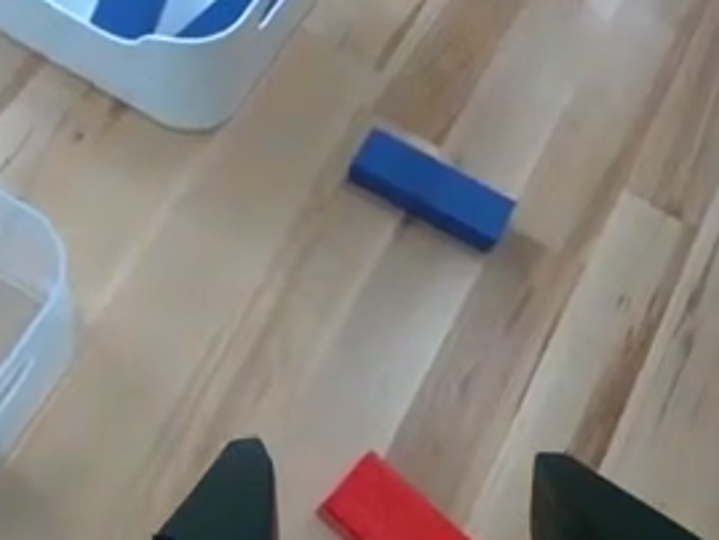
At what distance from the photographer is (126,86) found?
1.276ft

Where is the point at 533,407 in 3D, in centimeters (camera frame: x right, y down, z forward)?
(7.8, 6.2, 38.3)

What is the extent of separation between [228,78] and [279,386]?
131 millimetres

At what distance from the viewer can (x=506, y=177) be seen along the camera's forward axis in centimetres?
42.4

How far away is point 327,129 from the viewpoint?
42.0 centimetres

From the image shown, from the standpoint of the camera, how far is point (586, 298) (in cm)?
40.6

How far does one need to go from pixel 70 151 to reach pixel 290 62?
0.111 m

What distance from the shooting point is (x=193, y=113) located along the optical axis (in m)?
0.392

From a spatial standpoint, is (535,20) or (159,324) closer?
(159,324)

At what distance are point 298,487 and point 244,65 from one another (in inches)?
7.09

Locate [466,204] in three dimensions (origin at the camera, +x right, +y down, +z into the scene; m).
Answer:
(0.049, -0.029, 0.399)

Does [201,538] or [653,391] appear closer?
[201,538]

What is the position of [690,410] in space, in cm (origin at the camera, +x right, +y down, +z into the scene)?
(15.5, 6.5, 39.3)

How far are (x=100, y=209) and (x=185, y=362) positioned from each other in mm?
79

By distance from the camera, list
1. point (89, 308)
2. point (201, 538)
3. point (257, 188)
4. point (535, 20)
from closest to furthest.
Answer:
point (201, 538) → point (89, 308) → point (257, 188) → point (535, 20)

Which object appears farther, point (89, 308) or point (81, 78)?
point (81, 78)

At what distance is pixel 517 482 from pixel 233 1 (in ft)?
0.836

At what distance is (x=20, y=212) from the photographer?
0.313m

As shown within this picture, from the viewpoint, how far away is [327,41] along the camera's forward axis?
0.438 m

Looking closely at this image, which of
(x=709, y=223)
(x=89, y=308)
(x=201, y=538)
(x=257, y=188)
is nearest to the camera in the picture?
(x=201, y=538)

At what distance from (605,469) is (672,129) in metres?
0.184

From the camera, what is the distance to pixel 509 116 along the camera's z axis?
0.437 meters

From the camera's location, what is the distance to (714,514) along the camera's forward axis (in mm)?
376
